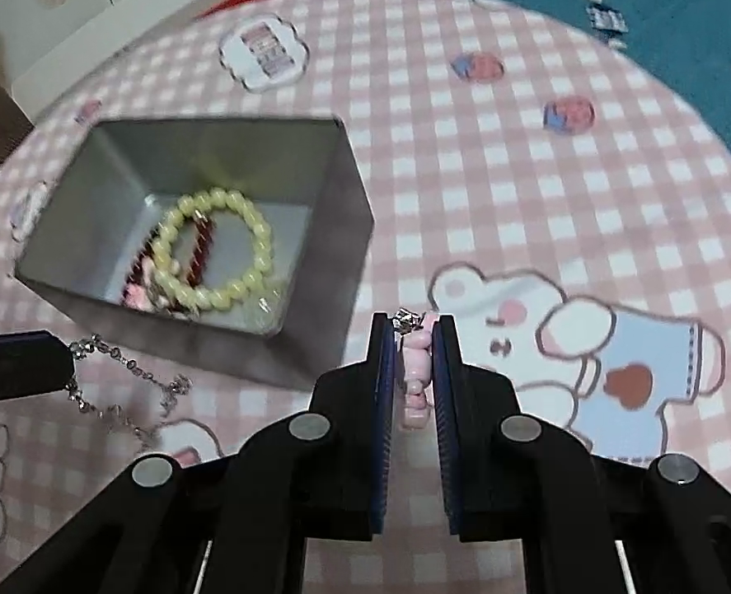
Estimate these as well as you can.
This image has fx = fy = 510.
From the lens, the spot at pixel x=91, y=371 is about 24 cm away.
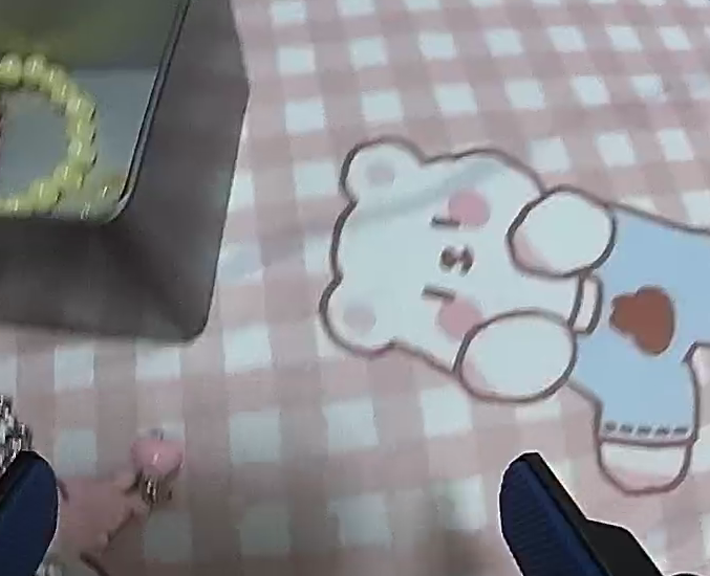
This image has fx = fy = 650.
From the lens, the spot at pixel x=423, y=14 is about 22 cm away.
